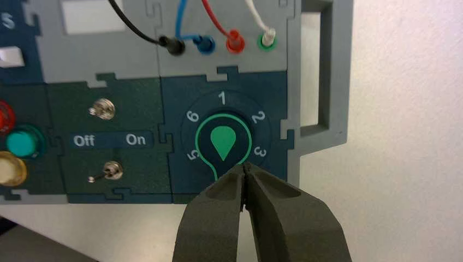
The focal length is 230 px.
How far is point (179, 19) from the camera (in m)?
0.175
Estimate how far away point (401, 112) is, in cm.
26.0
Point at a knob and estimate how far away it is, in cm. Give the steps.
Position in the image: (223, 140)
Edges: (199, 156), (248, 125)
Span in the image = √((248 - 199)² + (156 - 125)²) = 58 px
Physical span ≈ 4.2 cm
Depth = focal length · physical span / span in the image = 230 · 4.2 / 58 = 16.7 cm
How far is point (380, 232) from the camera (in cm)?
28.9
